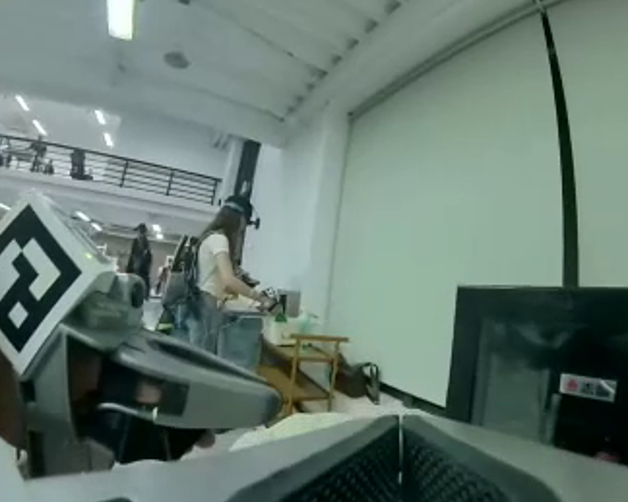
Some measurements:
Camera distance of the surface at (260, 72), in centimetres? approx. 248.1 cm
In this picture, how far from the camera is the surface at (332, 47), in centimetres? approx. 208.2 cm
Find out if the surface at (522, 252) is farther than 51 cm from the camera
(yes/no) yes
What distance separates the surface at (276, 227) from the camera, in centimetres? approx. 301.2 cm
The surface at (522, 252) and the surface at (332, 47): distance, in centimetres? approx. 208.4 cm
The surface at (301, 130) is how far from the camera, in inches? approx. 112.4 in
